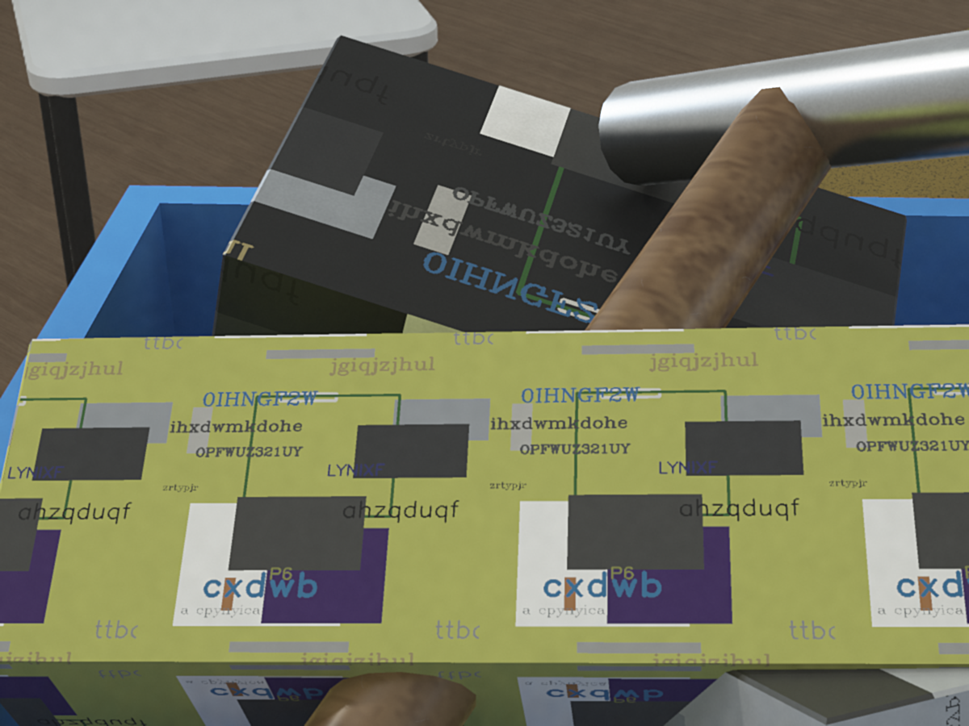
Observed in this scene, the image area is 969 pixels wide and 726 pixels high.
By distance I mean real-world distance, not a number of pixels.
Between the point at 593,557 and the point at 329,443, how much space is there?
0.059 meters

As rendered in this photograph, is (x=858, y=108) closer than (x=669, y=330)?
No

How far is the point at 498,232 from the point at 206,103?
2649 mm

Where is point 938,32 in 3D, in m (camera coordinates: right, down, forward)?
(0.814, -0.592, 3.261)

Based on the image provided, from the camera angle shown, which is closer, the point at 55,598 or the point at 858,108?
the point at 55,598

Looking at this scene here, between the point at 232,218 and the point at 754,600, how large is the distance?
0.899 ft

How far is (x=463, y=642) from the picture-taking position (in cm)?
33.8

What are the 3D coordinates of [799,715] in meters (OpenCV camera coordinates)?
(0.054, 0.061, 0.314)

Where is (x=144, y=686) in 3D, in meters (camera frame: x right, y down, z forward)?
(-0.066, 0.063, 0.353)

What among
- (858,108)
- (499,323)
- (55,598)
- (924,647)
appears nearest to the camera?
(924,647)

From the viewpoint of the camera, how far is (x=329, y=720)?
33.8 cm

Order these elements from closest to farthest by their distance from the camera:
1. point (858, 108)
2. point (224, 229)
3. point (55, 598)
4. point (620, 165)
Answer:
point (55, 598), point (858, 108), point (620, 165), point (224, 229)

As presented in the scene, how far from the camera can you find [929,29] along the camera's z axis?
3.276 metres

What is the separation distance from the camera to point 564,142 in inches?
18.90

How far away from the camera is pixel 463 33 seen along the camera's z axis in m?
3.305

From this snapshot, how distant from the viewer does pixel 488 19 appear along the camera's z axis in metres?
3.367

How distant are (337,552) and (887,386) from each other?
11.3 cm

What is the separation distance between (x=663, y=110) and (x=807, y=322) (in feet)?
0.209

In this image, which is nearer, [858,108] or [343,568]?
[343,568]

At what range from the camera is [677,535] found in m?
0.346

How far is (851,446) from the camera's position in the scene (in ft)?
1.157

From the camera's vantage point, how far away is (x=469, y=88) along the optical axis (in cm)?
48.7

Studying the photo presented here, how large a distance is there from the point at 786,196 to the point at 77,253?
5.400 ft
